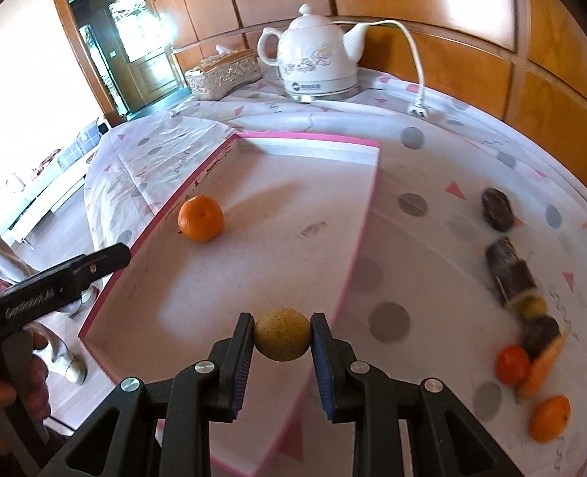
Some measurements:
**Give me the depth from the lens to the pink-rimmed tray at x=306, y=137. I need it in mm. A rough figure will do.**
264 mm.

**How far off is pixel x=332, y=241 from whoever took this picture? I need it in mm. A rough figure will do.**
197 mm.

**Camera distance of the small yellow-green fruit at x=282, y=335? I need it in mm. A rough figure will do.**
97 mm.

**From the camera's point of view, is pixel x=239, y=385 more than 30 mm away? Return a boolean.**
True

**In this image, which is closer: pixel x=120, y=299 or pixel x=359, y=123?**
Pixel x=120, y=299.

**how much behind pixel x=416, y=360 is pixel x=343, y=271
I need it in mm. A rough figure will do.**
45 mm.

